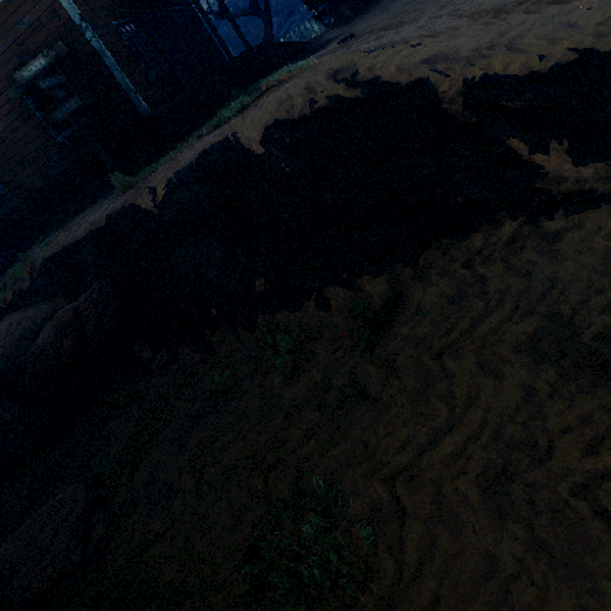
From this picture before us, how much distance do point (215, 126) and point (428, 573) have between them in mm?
9756

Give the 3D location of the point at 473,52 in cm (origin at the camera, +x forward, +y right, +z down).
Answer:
(714, 220, -332)

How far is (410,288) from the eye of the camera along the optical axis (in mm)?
6243

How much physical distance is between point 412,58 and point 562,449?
6057 millimetres

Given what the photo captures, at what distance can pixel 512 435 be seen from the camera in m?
3.85

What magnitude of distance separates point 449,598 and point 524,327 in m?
2.44

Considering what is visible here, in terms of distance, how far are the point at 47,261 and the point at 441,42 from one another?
8.38 metres

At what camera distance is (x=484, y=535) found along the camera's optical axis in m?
3.33

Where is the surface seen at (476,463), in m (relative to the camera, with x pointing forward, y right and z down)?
(3.81, 1.23, 1.14)

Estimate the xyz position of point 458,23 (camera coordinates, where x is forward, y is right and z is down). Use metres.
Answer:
(8.53, 2.39, -4.41)

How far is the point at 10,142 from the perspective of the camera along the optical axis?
1482cm

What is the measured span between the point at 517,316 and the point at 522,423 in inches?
50.4

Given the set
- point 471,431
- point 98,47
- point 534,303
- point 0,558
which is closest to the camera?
point 471,431

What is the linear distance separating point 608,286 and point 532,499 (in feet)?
7.00

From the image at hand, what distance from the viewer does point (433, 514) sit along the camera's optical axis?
3678 millimetres

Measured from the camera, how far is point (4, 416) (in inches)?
360

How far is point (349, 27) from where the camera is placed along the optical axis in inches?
593

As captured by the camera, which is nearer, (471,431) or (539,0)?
(471,431)

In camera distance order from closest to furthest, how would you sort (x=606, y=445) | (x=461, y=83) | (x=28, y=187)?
(x=606, y=445) → (x=461, y=83) → (x=28, y=187)

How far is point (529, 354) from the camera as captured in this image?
443cm

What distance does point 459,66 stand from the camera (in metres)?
6.95

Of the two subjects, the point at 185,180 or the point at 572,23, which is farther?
the point at 185,180

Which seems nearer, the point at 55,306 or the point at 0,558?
the point at 0,558
